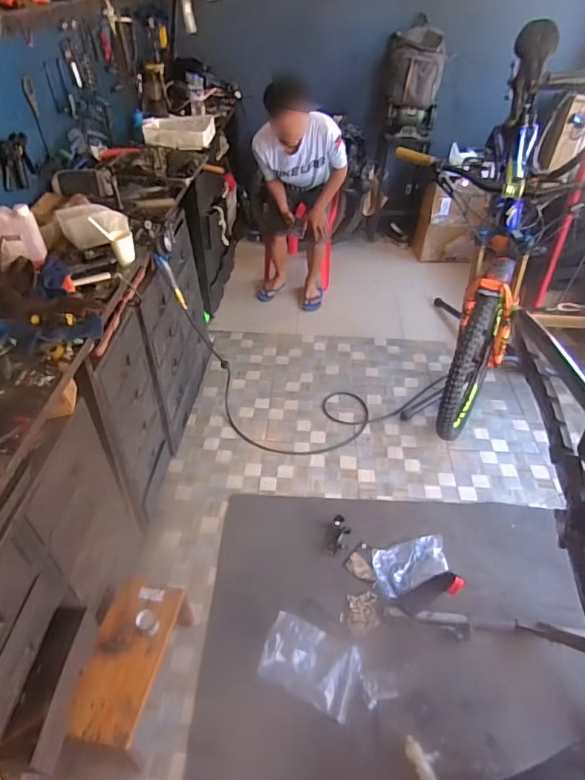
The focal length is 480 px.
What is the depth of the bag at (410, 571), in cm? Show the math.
Edges: (374, 577), (446, 557)
True size: about 26.4 cm
Size in pixels = sqrt((446 - 374)^2 + (577 - 557)^2) = 75 px
Depth = focal length * true size / size in pixels = 480 * 26.4 / 75 = 169.0 cm
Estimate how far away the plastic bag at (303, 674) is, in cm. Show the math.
Edges: (265, 642), (356, 689)
True size: about 31.5 cm
Size in pixels = sqrt((356 - 265)^2 + (689 - 642)^2) = 102 px
Depth = focal length * true size / size in pixels = 480 * 31.5 / 102 = 148.2 cm
